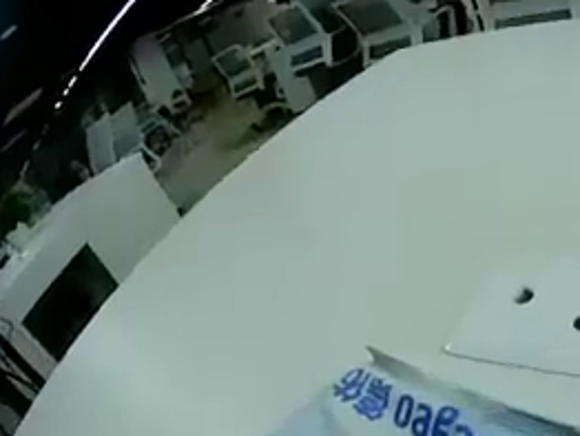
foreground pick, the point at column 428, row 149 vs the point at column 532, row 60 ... The point at column 428, row 149.
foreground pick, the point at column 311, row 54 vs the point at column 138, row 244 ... The point at column 138, row 244.
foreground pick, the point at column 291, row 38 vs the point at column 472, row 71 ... The point at column 472, row 71.
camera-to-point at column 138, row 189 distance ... 1.8 metres.
